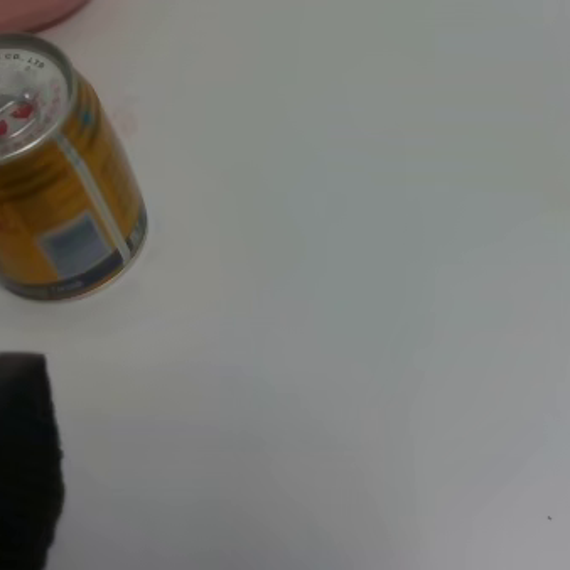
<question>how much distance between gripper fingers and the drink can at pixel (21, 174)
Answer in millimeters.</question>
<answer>About 259 millimeters.</answer>
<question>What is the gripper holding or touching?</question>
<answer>It doesn't appear to be holding or touching anything in view.</answer>
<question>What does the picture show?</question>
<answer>A yellow-orange can stands on a pale, mostly empty surface, with part of a pink object at the top left and a dark shape at the lower left edge.</answer>
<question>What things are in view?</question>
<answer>A yellow-orange can, part of a pink object, a dark shape at the left edge and a pale surface.</answer>
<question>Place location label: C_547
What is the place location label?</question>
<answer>C_547</answer>
